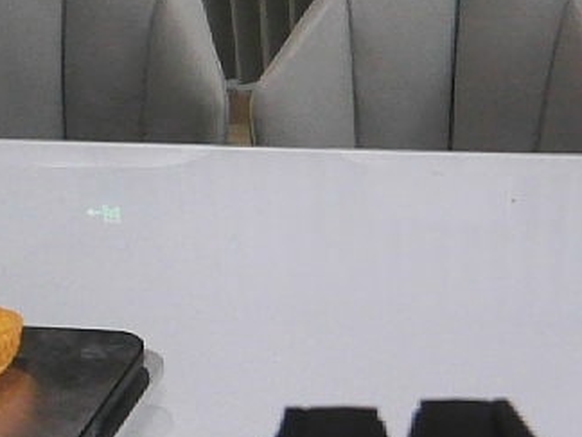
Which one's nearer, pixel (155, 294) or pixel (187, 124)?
Pixel (155, 294).
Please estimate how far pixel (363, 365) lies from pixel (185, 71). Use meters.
About 0.701 m.
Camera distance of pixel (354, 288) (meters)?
About 0.601 m.
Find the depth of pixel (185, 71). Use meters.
About 1.130 m.
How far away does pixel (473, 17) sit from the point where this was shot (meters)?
About 1.137 m.
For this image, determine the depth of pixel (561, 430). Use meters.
About 0.438 m.
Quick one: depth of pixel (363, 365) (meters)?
About 0.506 m.
